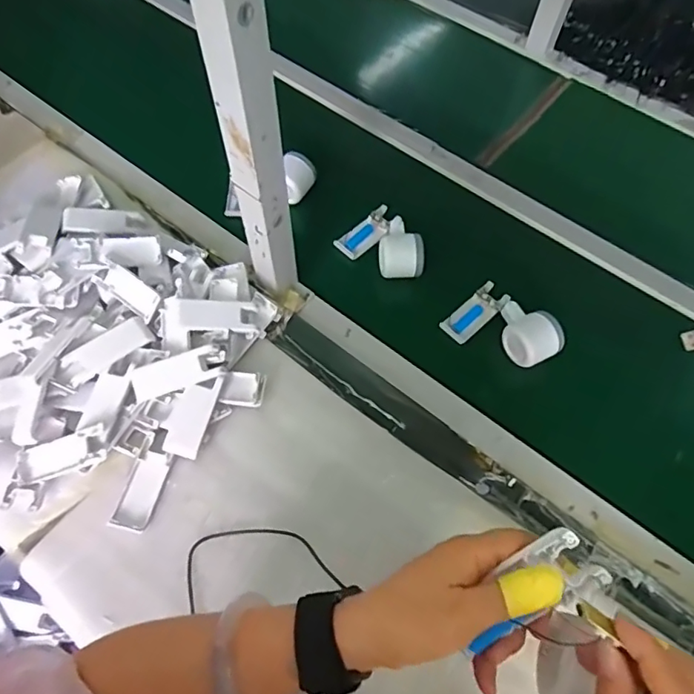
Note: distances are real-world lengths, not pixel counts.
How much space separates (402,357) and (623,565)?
0.333 metres

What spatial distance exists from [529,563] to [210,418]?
401 millimetres

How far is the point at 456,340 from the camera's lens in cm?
68.2

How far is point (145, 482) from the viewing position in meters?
0.575

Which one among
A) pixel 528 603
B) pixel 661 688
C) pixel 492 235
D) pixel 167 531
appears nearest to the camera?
pixel 661 688

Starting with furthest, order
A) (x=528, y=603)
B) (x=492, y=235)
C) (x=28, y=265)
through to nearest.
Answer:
1. (x=492, y=235)
2. (x=28, y=265)
3. (x=528, y=603)

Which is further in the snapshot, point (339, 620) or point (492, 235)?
point (492, 235)

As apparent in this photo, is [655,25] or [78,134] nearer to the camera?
[78,134]

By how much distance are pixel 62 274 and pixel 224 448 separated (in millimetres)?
290

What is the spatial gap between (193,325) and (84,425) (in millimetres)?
162

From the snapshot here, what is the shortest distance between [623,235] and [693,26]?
38.5 cm

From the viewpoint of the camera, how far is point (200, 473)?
23.14 inches

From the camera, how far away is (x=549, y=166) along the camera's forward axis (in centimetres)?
101.0

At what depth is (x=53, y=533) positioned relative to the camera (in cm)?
55.1

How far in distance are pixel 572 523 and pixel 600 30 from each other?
899mm

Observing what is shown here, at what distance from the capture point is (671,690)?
250mm

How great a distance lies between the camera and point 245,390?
61.3cm

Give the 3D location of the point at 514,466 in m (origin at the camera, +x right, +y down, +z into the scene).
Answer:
(0.194, 0.138, 0.607)

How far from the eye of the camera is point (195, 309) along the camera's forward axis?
0.628 m

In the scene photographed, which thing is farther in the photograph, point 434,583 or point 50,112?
point 50,112

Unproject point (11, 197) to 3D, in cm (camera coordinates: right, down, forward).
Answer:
(-47.1, -21.0, 73.5)

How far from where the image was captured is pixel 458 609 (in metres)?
0.294

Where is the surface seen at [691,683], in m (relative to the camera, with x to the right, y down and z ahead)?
(0.169, 0.165, 0.257)
